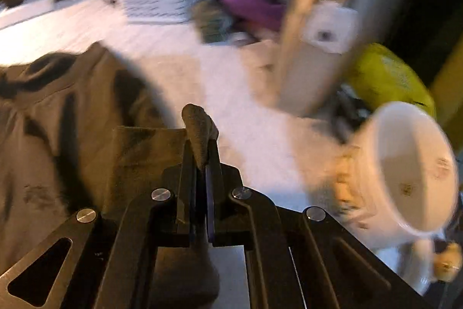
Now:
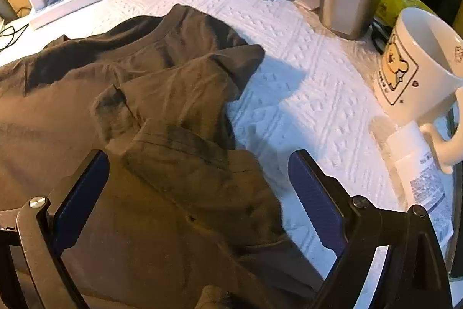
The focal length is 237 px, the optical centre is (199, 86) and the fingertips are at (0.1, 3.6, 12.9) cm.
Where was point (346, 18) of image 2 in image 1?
[299, 97]
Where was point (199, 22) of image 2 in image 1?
[109, 76]
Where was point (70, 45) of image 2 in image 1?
out of view
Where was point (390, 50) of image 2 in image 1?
[342, 168]
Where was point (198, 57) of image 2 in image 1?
[94, 124]
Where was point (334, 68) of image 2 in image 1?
[267, 160]
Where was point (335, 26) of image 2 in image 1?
[283, 99]
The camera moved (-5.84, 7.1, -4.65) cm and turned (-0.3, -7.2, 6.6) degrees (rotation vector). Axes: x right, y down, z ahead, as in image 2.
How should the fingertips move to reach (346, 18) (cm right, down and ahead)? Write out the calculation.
Match in image 1: (299, 97)
Lens distortion: too large to triangulate
Estimated depth ≈ 21.3 cm
Right of the camera ≈ 16.0 cm
Down from the camera ≈ -7.3 cm
Offset = (right, down, depth) − fingertips = (16.0, -7.3, 21.3) − (0.1, 3.6, 12.9) = (15.9, -10.9, 8.4) cm
Would the fingertips close on that exact spot? no
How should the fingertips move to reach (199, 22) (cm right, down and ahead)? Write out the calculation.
Match in image 1: (109, 76)
Lens distortion: small
With the camera's turn undone = (109, 76) rotated by (0.3, 7.2, -6.6) degrees = (141, 84)
Disparity in y = 84 − 22 = 62 px
Pixels from centre = 84 − 86 = -2 px
Depth = (focal length × move down − pixels from centre × move ahead) ÷ disparity = (237 × 7.1 − (-2) × (-4.65)) ÷ 62 = (1682.7 − 9.3) ÷ 62 = 1673.4 ÷ 62 = 27.0 cm
Right of the camera ≈ 0.1 cm
Down from the camera ≈ -7.4 cm
Offset = (right, down, depth) − fingertips = (0.1, -7.4, 27.0) − (0.1, 3.6, 12.9) = (0.0, -11.0, 14.1) cm
Would the fingertips close on that exact spot? no
